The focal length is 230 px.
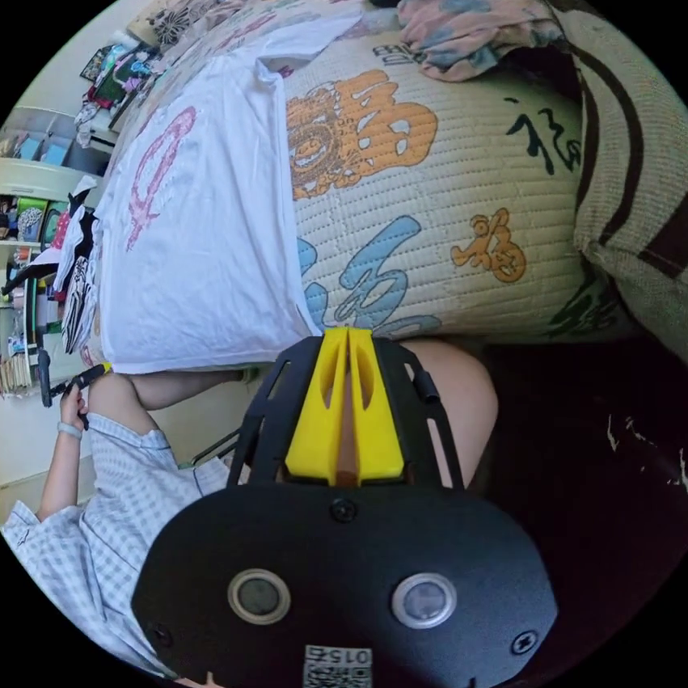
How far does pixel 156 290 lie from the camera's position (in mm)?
246

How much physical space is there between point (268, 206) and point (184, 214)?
0.467 ft

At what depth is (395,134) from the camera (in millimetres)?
132

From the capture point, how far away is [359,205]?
0.15 meters

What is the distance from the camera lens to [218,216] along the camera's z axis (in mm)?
195

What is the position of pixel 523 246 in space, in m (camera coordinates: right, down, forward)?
(0.127, -0.067, 0.120)

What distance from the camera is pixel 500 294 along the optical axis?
0.452ft

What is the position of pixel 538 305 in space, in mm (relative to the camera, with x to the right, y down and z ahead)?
(151, -28, 136)

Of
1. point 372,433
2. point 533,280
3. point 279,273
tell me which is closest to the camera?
point 372,433

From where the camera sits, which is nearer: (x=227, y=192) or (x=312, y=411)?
(x=312, y=411)

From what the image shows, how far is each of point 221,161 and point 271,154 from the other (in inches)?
3.08

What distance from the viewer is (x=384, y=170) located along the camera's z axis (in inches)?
5.47

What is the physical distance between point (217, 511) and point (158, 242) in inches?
13.97

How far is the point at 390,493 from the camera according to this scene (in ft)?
0.16

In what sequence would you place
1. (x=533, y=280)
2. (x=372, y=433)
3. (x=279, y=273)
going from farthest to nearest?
(x=279, y=273) > (x=533, y=280) > (x=372, y=433)

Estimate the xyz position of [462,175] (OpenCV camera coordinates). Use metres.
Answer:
(0.086, -0.121, 0.122)

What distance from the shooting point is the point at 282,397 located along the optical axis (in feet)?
0.26

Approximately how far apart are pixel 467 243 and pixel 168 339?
365 millimetres

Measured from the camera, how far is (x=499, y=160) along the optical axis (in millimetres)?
110

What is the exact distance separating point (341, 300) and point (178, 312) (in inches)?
8.62

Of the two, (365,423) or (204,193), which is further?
(204,193)

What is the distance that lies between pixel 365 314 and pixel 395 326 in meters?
0.03

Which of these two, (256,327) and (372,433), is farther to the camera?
(256,327)
